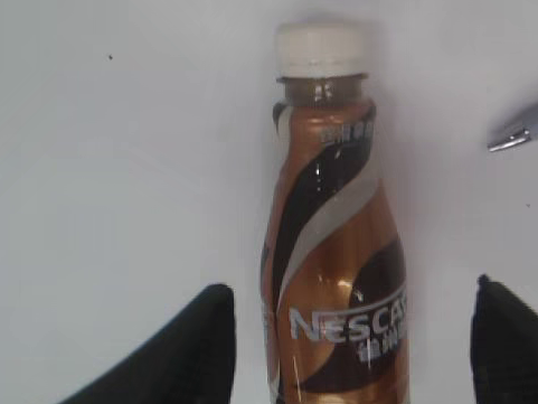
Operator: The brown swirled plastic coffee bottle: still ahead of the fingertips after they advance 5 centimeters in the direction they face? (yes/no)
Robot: yes
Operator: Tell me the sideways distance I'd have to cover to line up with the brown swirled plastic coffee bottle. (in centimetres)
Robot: left 0.7 centimeters
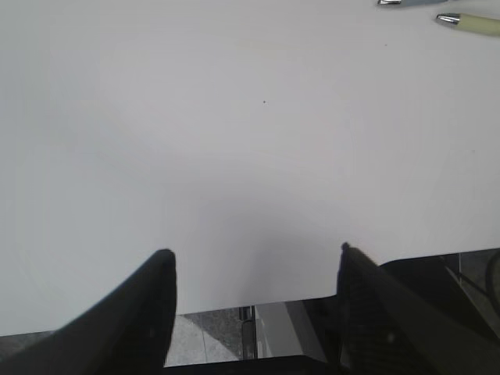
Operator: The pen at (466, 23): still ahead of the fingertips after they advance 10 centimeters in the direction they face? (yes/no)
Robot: yes
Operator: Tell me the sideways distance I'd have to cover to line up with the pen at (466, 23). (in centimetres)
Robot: right 16.9 centimeters
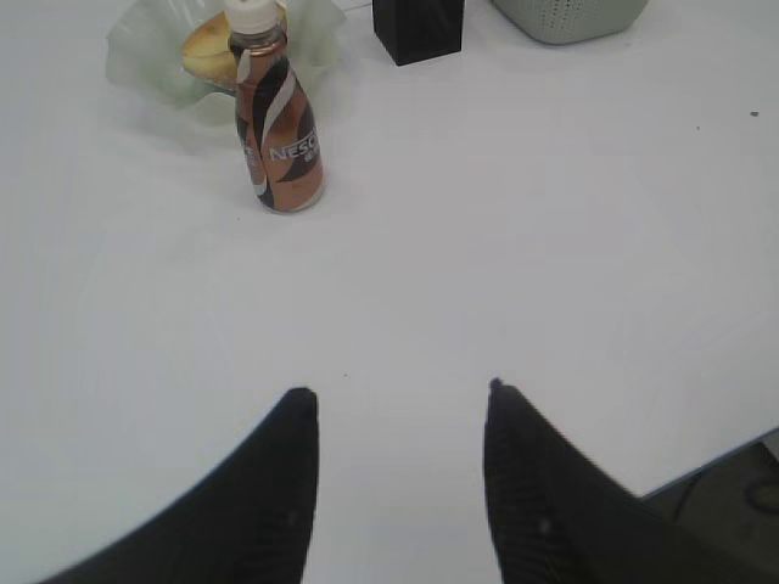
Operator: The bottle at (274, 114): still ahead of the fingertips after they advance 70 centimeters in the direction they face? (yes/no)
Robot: no
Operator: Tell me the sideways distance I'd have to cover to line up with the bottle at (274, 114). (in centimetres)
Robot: left 8.5 centimeters
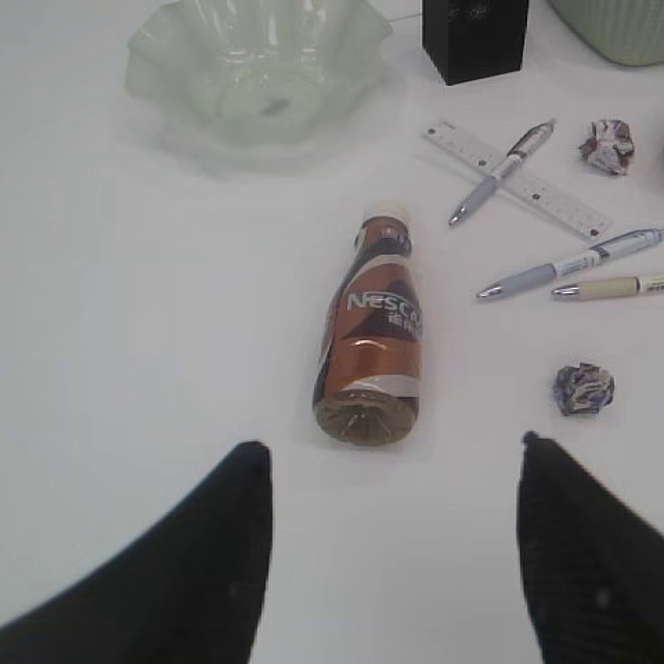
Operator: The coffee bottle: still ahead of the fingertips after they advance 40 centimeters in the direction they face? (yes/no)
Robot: no
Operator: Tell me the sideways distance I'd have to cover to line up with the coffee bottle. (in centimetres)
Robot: left 1.0 centimeters
